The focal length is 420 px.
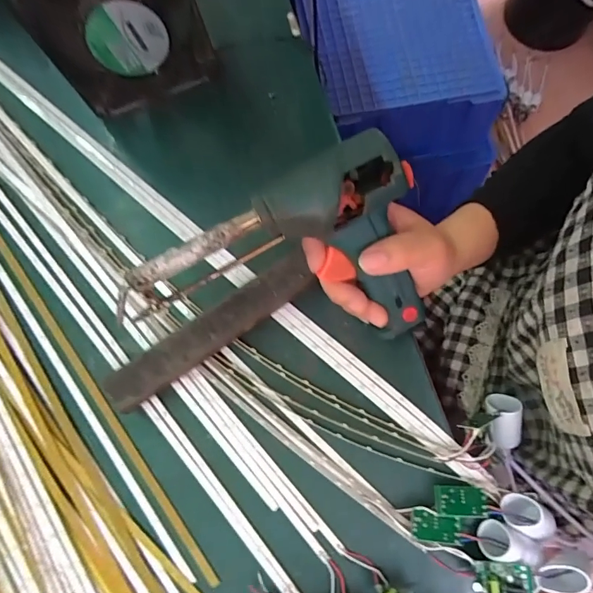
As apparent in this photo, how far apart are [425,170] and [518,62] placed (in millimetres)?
787

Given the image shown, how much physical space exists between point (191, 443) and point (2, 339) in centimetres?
17.5

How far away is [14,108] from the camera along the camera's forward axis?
44.3 centimetres

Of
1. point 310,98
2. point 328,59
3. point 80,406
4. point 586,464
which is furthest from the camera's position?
point 328,59

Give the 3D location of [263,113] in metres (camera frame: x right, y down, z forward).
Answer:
(-0.030, -0.195, 0.488)

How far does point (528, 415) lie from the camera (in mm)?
354

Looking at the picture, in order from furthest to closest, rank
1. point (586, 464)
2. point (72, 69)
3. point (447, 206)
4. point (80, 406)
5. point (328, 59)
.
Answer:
1. point (447, 206)
2. point (328, 59)
3. point (72, 69)
4. point (80, 406)
5. point (586, 464)

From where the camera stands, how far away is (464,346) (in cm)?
39.8

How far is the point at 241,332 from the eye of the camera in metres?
0.34

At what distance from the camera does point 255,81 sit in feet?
1.51

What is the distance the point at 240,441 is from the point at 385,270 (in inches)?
6.82

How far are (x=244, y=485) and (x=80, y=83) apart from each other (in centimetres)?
35.8

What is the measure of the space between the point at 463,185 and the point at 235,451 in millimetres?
911

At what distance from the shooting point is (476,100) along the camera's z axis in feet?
2.57

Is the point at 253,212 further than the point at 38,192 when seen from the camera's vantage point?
No

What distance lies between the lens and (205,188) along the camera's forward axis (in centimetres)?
51.5

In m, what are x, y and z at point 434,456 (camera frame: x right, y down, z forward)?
(0.104, 0.121, 0.289)

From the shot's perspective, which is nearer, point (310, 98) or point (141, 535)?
point (141, 535)

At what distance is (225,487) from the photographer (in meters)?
0.31

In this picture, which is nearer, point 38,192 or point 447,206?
point 38,192

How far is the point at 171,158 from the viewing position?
1.579 feet

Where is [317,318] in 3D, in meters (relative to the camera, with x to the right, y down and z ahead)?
(0.019, 0.021, 0.342)

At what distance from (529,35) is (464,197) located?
2.483ft
